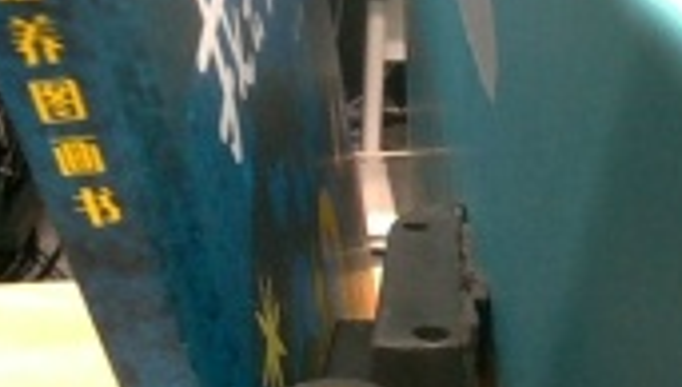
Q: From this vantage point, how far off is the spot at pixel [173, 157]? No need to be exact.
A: 7 cm
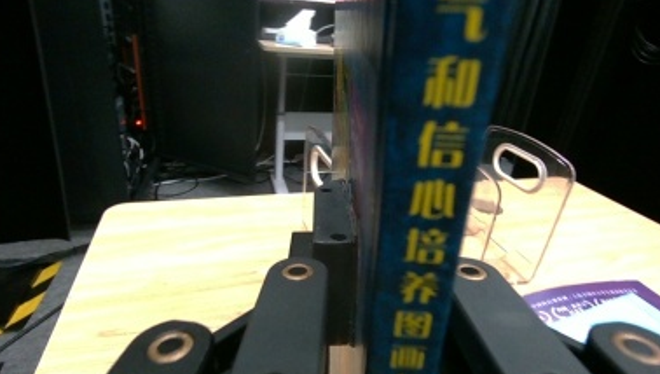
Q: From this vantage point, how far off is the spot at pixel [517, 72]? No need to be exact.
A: 247 cm
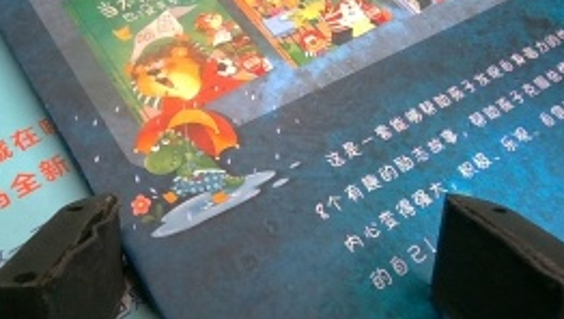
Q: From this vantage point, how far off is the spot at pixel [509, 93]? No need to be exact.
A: 13 cm
